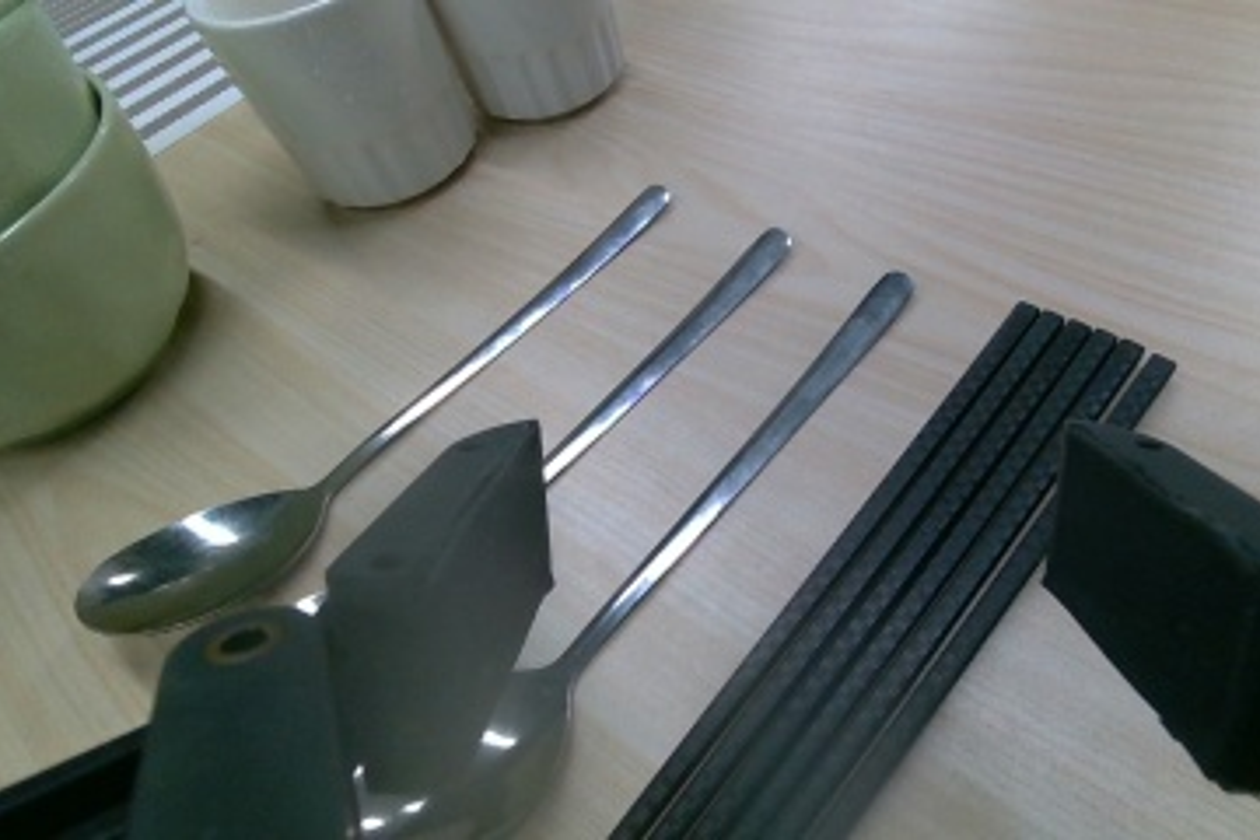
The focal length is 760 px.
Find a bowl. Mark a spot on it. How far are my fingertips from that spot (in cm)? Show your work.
Where the fingertips would meet: pixel (794, 462), depth ≈ 11.2 cm
Bowl: pixel (89, 253), depth ≈ 18.7 cm
Forward = object depth − fingertip depth = 18.7 − 11.2 = 7.5 cm
Right of the fingertips ≈ -16.8 cm
Down from the fingertips ≈ -4.7 cm
Total distance = √(forward² + right² + down²) = √(7.5² + (-16.8)² + (-4.7)²) = 19.0 cm
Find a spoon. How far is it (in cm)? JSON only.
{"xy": [201, 565], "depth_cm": 17.0}
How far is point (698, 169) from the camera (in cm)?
25.2
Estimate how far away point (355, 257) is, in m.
0.248
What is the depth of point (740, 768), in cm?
14.3
